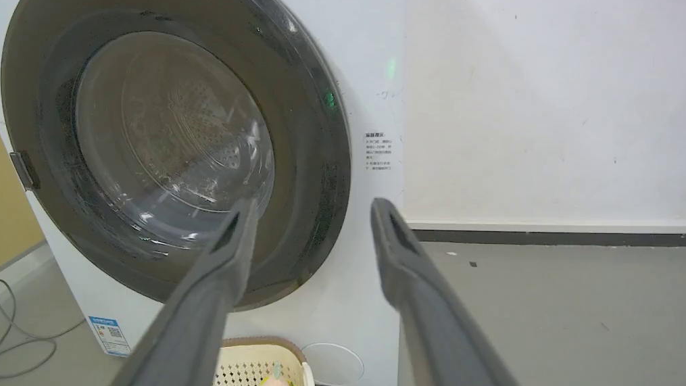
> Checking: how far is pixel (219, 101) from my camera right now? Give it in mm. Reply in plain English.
It's 429 mm away.
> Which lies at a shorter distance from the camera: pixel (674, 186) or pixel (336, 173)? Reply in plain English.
Pixel (336, 173) is the nearer one.
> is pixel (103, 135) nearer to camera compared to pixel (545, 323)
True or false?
True
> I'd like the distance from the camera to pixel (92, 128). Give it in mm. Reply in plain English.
Looks like 448 mm.
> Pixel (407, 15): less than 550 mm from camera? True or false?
False
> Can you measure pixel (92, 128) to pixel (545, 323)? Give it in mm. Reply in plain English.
I'd say 935 mm.
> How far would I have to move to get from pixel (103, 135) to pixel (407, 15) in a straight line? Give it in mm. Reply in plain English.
approx 685 mm
